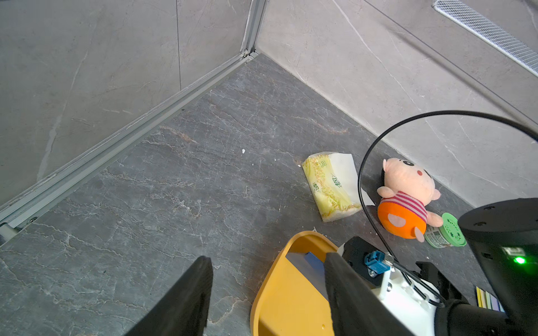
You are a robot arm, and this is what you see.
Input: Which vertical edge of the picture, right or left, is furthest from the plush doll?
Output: left
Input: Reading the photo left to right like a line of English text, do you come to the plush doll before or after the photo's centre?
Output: after
